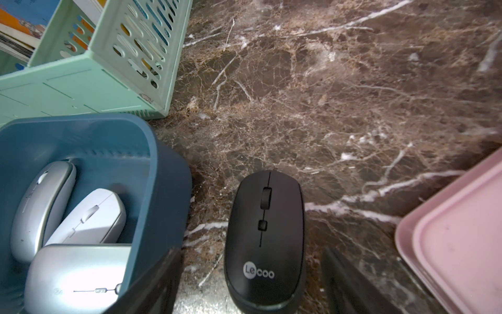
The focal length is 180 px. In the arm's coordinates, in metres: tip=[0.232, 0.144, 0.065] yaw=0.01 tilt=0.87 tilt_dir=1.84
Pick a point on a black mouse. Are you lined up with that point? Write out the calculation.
Black mouse: pixel (265, 232)
Going straight down, the gripper lands at: (260, 253)
Offset right in the image: about 0.003 m
Offset up in the image: about 0.012 m
Image right, in the arm's axes = (cos(yaw), sin(yaw)) = (cos(0.01), sin(0.01)) = (1.000, 0.010)
Image up, in the arm's axes = (-sin(yaw), cos(yaw)) = (-0.010, 1.000)
Move = offset right * image right + offset up * image up = 0.003 * (1.000, 0.010) + 0.012 * (-0.010, 1.000) = (0.003, 0.012) m
New position = tip + move = (0.232, 0.144) + (0.003, 0.012) = (0.235, 0.156) m
Length of the move = sqrt(0.003^2 + 0.012^2) = 0.012 m
Lined up (within 0.02 m)? 0.012 < 0.02, so yes
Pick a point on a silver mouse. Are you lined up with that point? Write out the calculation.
Silver mouse: pixel (40, 209)
Going straight down, the gripper lands at: (260, 253)
Offset right in the image: about -0.247 m
Offset up in the image: about 0.030 m
Image right, in the arm's axes = (cos(yaw), sin(yaw)) = (cos(0.01), sin(0.01)) = (1.000, 0.010)
Image up, in the arm's axes = (-sin(yaw), cos(yaw)) = (-0.010, 1.000)
Move = offset right * image right + offset up * image up = -0.247 * (1.000, 0.010) + 0.030 * (-0.010, 1.000) = (-0.247, 0.028) m
New position = tip + move = (0.232, 0.144) + (-0.247, 0.028) = (-0.015, 0.172) m
Length of the move = sqrt((-0.247)^2 + 0.028^2) = 0.249 m
Lined up (within 0.02 m)? 0.249 >= 0.02, so no
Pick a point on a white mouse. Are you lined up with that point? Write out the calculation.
White mouse: pixel (93, 225)
Going straight down, the gripper lands at: (260, 253)
Offset right in the image: about -0.163 m
Offset up in the image: about 0.017 m
Image right, in the arm's axes = (cos(yaw), sin(yaw)) = (cos(0.01), sin(0.01)) = (1.000, 0.010)
Image up, in the arm's axes = (-sin(yaw), cos(yaw)) = (-0.010, 1.000)
Move = offset right * image right + offset up * image up = -0.163 * (1.000, 0.010) + 0.017 * (-0.010, 1.000) = (-0.163, 0.015) m
New position = tip + move = (0.232, 0.144) + (-0.163, 0.015) = (0.069, 0.159) m
Length of the move = sqrt((-0.163)^2 + 0.015^2) = 0.164 m
Lined up (within 0.02 m)? 0.164 >= 0.02, so no
